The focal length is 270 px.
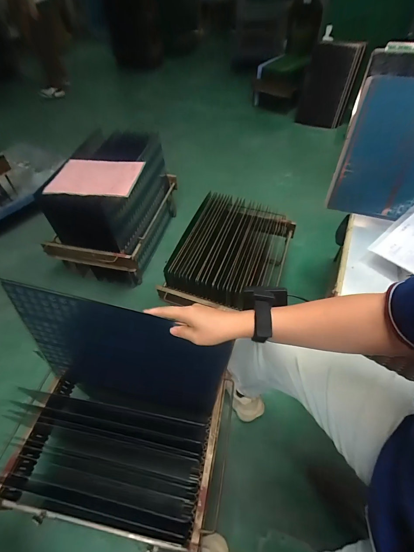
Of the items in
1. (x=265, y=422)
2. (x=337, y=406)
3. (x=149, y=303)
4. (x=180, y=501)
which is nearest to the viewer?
(x=337, y=406)

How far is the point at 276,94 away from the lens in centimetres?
236.5

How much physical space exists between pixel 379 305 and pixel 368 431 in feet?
0.787

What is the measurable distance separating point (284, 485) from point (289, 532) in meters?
0.095

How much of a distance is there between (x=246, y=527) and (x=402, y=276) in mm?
727

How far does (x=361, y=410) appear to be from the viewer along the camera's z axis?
18.15 inches

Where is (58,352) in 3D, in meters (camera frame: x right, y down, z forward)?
(-0.334, 0.172, 0.611)

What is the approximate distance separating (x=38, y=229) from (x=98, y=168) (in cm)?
51.0

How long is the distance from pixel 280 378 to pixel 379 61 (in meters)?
0.805

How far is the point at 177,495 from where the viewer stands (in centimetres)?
57.7

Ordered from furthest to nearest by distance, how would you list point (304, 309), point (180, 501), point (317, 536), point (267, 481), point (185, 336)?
point (267, 481) > point (317, 536) > point (180, 501) > point (185, 336) > point (304, 309)

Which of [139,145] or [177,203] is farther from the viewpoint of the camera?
[177,203]

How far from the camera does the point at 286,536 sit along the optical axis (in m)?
0.683

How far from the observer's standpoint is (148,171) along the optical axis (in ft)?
3.893

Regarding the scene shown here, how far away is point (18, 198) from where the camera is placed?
1350 millimetres

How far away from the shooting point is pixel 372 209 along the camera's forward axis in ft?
2.200

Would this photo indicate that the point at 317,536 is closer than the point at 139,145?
Yes

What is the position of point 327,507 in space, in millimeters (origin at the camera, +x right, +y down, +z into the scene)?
(314, 603, 706)

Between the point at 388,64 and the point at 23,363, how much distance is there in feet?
4.646

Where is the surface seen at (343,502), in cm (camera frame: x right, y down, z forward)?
(35.3, 58.7, 70.4)

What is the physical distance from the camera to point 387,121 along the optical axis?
569 mm

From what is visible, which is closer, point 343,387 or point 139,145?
point 343,387

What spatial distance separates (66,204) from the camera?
919mm
